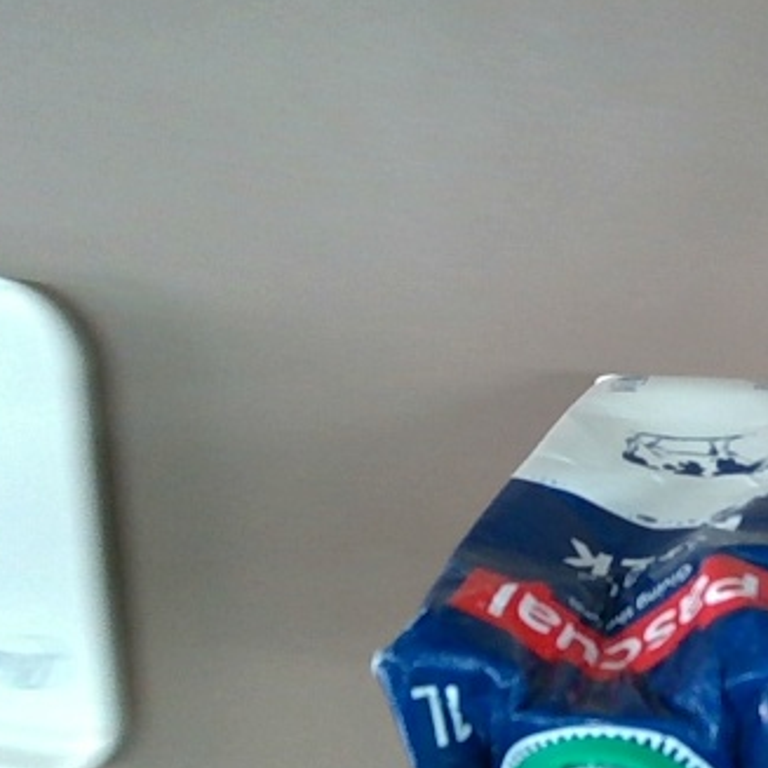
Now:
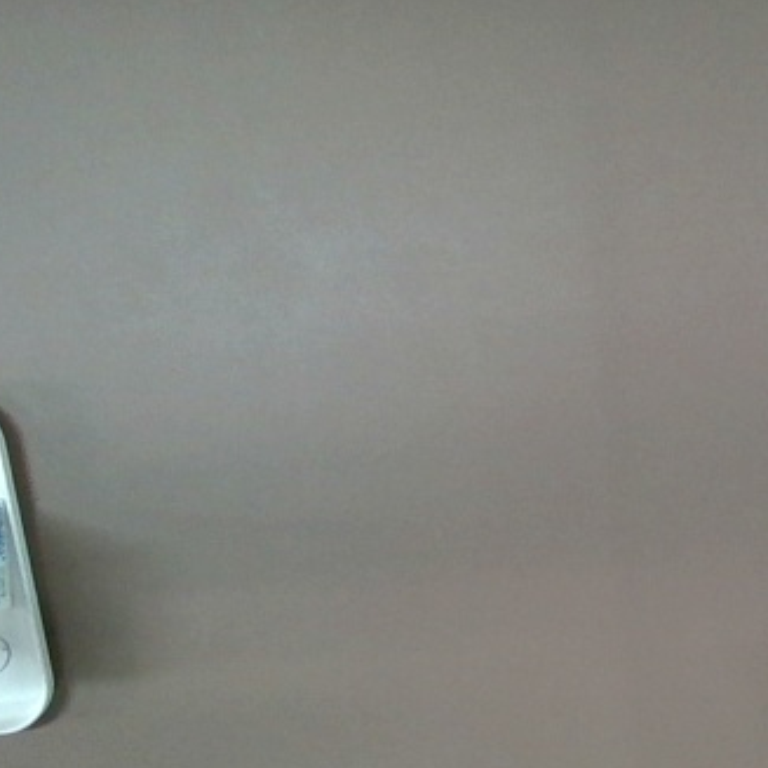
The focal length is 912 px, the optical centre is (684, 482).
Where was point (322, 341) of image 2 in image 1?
[603, 294]
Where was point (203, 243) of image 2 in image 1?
[433, 89]
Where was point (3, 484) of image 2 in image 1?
[68, 429]
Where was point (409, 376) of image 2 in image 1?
[736, 380]
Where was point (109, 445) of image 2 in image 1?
[234, 395]
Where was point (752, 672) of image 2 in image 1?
out of view
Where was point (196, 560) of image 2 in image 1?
[341, 593]
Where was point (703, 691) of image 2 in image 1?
out of view
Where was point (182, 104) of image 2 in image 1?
out of view
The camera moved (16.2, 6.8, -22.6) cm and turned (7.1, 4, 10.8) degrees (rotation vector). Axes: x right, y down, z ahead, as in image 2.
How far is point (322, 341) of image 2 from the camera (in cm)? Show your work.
Match in image 1: (603, 294)
Lens distortion: small
With the camera's turn undone = (603, 294) rotated by (-7.1, -4, -10.8) degrees = (517, 432)
Disparity in x = 517 - 322 = 195 px
Pixels from centre = 517 - 684 = -167 px
Depth = (focal length · move right - pixels from centre · move ahead) / disparity = (912 · 16.2 - (-167) · (-22.6)) / 195 = (14774.4 - 3774.2) / 195 = 11000.2 / 195 = 56.4 cm
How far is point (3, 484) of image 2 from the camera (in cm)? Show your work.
Match in image 1: (68, 429)
Lens distortion: too large to triangulate
Depth by eye ≈ 56.1 cm
